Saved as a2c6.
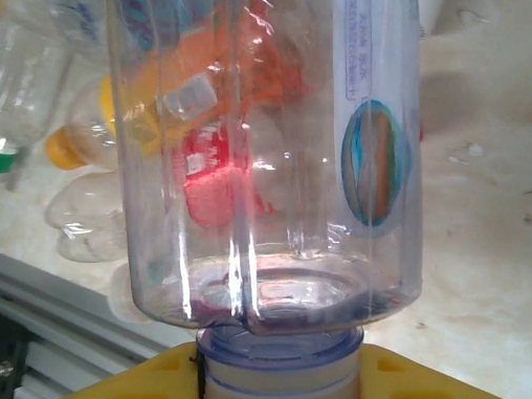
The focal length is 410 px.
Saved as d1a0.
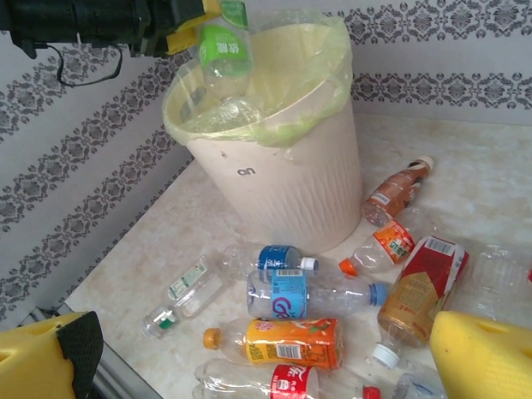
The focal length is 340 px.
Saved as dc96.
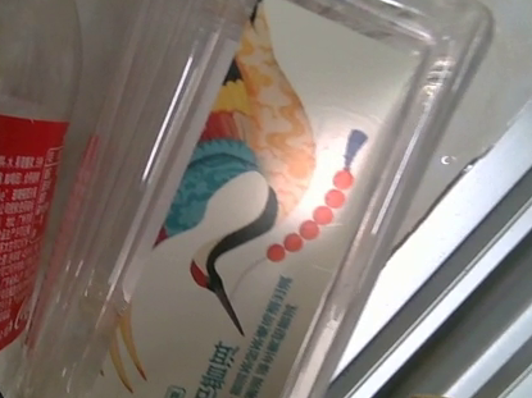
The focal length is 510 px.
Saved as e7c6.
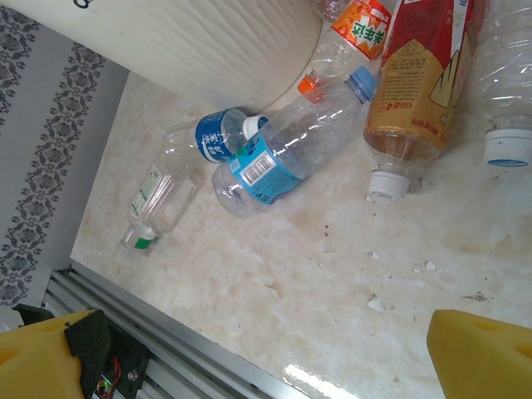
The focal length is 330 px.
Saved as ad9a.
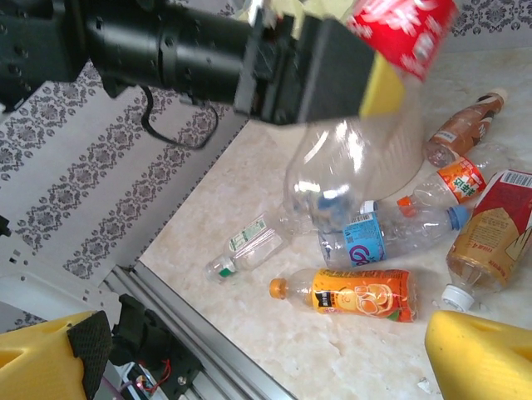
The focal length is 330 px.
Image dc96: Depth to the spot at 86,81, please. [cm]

The spot at 86,81 sits about 12.4 cm away.

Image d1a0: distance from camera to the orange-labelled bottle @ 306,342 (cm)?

The orange-labelled bottle @ 306,342 sits about 43.0 cm away.

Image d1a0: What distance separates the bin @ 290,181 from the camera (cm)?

About 44.1 cm.

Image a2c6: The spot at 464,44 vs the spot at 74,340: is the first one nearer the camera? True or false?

true

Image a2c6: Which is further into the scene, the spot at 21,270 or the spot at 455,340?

The spot at 21,270 is more distant.

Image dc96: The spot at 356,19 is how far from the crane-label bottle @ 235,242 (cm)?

Somewhere around 3.7 cm.

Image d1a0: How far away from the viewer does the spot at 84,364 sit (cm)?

That's 8.6 cm.

